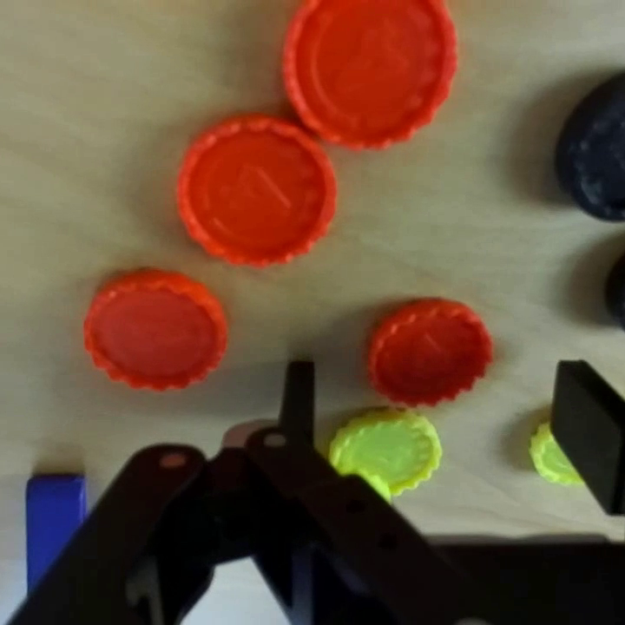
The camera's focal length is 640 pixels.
**Question:** Does the red disc located at (433,341) surpass 0.7 inches in width? True or false?
**Answer:** true

**Question:** How far apart, point to point, are the yellow disc located at (386,448) and the red disc located at (433,341)?
**Answer:** 1.5 inches

**Question:** Depth of the red disc located at (433,341) from the viewer?
**Answer:** 6.3 inches

